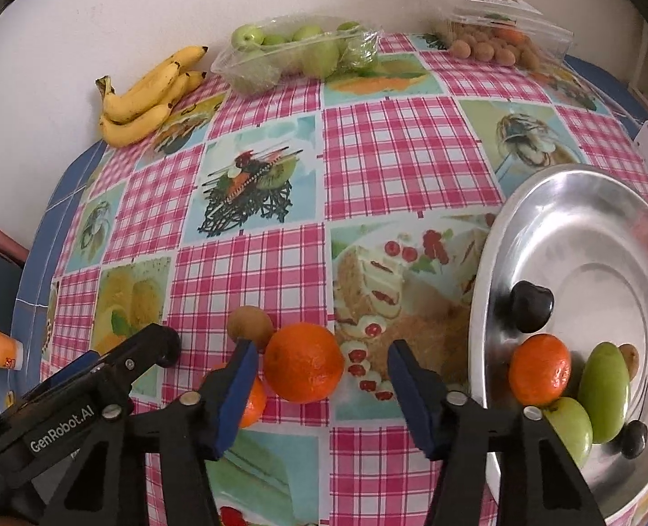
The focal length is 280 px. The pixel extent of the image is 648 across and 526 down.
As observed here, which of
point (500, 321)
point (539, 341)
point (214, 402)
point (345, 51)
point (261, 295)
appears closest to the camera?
point (214, 402)

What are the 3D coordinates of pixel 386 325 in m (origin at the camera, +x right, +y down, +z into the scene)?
(0.034, 0.034, 0.145)

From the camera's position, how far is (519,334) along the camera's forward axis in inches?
4.78

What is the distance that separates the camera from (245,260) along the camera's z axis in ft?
0.599

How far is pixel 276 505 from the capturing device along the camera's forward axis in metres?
0.113

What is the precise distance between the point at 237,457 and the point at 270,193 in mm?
185

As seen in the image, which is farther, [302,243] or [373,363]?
[302,243]

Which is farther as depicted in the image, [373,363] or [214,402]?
[373,363]

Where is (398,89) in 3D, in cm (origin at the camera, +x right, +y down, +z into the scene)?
(7.1, -16.5, 21.7)

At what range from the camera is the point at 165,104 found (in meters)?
0.301

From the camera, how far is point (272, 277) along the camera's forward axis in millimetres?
173

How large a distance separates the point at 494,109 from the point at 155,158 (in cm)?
37.0

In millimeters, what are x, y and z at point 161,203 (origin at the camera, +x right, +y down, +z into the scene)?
(-161, -60, 235)

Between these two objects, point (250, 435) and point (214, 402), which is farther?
point (250, 435)

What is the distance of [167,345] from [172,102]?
0.359 metres

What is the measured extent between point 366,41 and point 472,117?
125 millimetres

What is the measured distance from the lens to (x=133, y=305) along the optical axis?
19.5 cm

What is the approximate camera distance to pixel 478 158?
17.3 centimetres

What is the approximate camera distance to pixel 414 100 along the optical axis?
0.207m

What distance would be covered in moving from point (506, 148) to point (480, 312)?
15.1cm

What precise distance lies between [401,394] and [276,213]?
0.146m

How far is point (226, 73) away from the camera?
225 mm

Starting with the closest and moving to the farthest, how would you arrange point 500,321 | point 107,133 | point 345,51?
point 500,321 → point 345,51 → point 107,133
